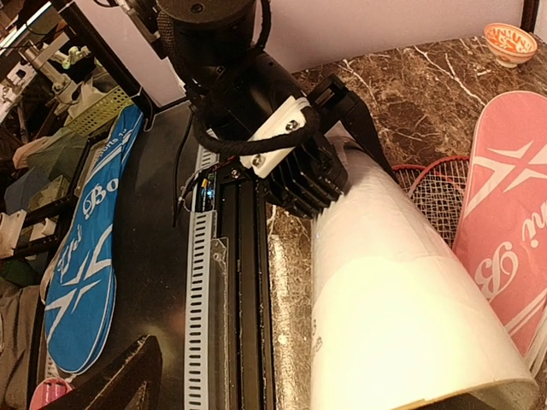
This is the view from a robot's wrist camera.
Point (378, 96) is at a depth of 47.0 cm.
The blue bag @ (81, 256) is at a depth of 48.0 cm.
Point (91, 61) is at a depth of 90.6 cm.
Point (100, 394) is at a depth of 6.0 cm.
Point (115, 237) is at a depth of 51.8 cm.
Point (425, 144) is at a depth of 39.2 cm.
